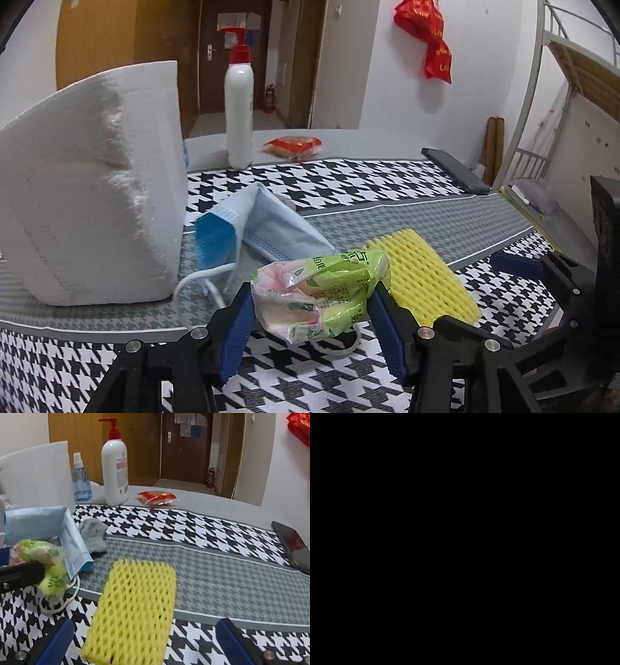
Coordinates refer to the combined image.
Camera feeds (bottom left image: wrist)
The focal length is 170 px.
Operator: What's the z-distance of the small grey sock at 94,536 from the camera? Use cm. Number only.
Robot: 24.1
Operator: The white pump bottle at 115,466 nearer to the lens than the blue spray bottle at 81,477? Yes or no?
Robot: Yes
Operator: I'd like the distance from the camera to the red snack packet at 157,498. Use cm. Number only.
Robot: 35.0
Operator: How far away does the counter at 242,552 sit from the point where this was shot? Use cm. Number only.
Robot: 23.9
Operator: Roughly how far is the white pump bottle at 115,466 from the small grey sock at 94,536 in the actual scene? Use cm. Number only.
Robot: 16.4
